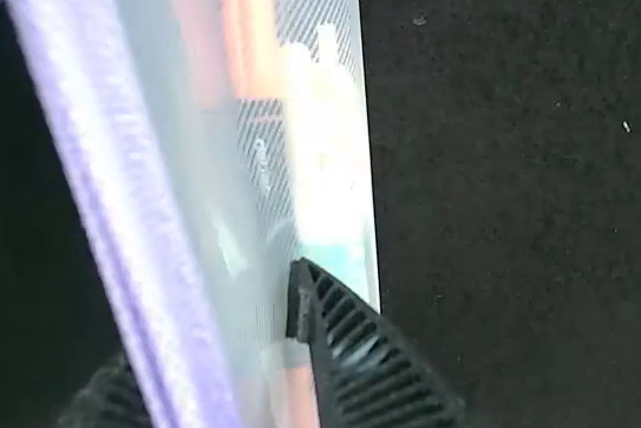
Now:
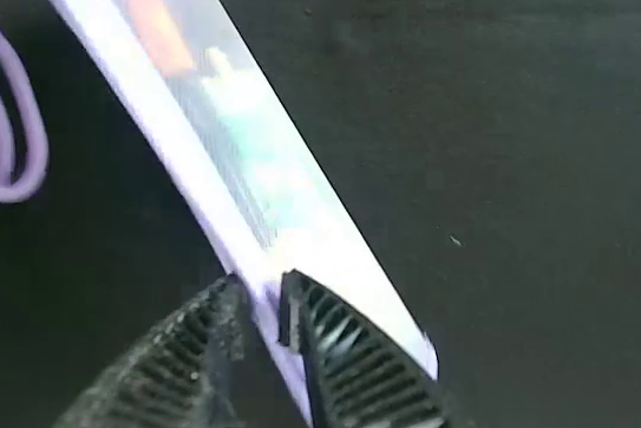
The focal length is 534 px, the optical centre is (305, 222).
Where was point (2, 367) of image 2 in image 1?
[7, 268]
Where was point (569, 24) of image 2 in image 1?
out of view
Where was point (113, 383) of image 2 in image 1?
on the gripper
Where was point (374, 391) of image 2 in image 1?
on the gripper
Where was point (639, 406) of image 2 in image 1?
out of view
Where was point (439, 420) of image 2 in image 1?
on the gripper
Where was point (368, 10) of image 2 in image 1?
out of view
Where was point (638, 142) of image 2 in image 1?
out of view
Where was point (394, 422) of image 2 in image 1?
on the gripper
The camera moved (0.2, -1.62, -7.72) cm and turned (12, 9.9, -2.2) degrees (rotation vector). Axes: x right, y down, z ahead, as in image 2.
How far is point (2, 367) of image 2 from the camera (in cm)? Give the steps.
Match in image 1: (7, 268)
Lens distortion: small
Corrected for the turn = (7, 268) rotated by (-12, -9.9, 2.2) degrees = (-150, 383)
Shift in x = -150 - 2 = -152 px
Pixels from centre = -150 - 305 = -455 px
Depth = (focal length * move right - pixels from centre * move ahead) / shift = (534 * 0.2 - (-455) * (-7.72)) / (-152) = (106.8 - 3512.6) / (-152) = -3405.8 / (-152) = 22.4 cm
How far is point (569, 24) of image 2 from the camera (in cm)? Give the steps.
Match in image 1: out of view, so can't triangulate
Depth ≈ 29.7 cm
